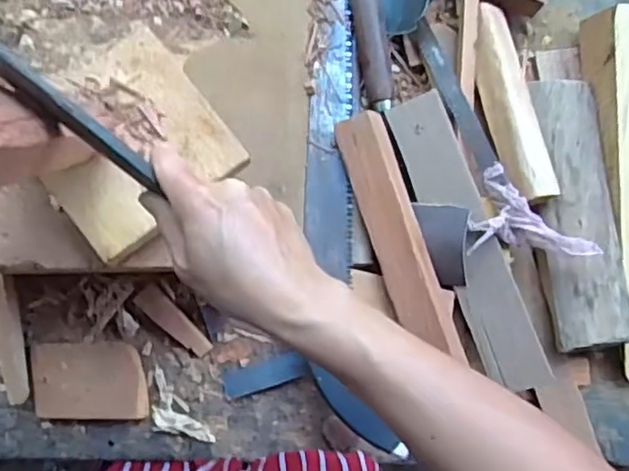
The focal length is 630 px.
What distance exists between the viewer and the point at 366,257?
2.104ft

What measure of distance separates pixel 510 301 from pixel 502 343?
43mm

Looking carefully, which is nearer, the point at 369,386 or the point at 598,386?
the point at 369,386

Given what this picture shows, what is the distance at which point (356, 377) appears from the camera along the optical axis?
341mm

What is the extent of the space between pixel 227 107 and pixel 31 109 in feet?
0.727

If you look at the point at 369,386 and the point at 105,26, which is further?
the point at 105,26

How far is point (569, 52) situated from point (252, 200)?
0.499m

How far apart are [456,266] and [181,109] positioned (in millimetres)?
308

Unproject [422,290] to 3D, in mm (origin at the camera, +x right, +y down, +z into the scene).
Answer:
(105, 53, 606)

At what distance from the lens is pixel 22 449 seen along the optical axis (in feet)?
2.149

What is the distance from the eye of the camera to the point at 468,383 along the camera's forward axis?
1.105ft

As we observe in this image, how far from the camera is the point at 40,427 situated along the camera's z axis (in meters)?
0.650

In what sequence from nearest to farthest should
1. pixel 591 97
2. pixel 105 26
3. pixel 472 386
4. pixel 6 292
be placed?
1. pixel 472 386
2. pixel 105 26
3. pixel 6 292
4. pixel 591 97

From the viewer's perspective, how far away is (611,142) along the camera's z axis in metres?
0.662

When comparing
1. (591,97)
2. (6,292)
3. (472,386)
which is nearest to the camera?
(472,386)

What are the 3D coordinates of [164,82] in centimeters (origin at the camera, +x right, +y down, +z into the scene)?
(-11.9, -12.2, 50.4)

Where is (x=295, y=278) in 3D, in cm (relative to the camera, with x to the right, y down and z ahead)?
(-1.0, 2.4, 36.1)

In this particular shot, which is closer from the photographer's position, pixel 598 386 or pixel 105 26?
pixel 105 26

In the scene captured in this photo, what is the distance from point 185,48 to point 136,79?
6.0cm

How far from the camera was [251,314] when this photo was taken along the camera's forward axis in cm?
35.9

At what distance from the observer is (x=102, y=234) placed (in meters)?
0.489

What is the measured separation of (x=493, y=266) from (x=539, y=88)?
20.5cm

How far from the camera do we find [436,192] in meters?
0.652
